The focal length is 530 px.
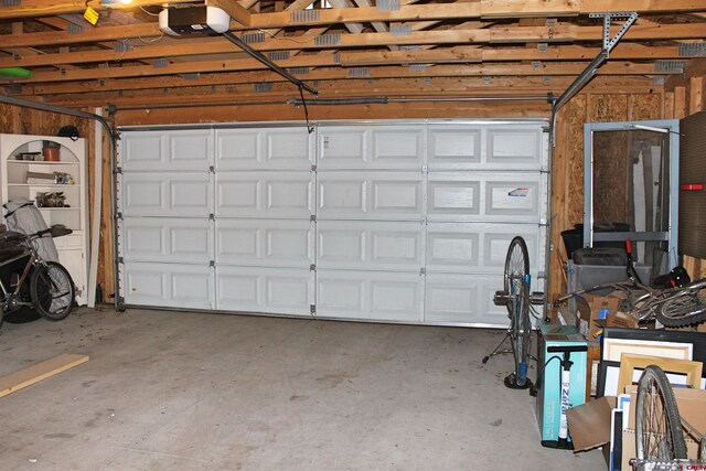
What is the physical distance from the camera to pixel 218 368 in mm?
4508

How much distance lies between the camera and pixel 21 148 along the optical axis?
662 centimetres

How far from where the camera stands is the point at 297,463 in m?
2.95

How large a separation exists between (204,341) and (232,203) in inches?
71.4

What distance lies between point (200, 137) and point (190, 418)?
153 inches

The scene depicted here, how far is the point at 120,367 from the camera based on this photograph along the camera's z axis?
451cm

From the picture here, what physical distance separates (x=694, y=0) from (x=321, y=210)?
4.00 meters

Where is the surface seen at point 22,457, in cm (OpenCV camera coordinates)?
(-187, 126, 298)

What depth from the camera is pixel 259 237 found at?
635cm

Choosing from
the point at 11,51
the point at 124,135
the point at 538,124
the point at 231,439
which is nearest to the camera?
the point at 231,439

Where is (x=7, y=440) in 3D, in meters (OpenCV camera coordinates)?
(-2.09, 1.24, 3.18)

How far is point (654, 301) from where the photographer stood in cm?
348

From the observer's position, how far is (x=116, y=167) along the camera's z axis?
679 cm

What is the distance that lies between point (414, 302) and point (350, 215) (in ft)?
4.05

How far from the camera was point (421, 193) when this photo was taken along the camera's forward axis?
5898mm

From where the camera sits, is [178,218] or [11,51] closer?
[11,51]

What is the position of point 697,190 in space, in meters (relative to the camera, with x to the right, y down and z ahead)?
(2.93, -0.38, 4.47)

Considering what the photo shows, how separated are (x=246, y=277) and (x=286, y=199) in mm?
1086

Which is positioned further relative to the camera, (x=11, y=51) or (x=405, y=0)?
(x=11, y=51)

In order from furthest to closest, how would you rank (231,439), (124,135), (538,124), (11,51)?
(124,135) → (538,124) → (11,51) → (231,439)

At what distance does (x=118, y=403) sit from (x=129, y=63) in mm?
3412

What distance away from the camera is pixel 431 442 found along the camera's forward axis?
3213mm
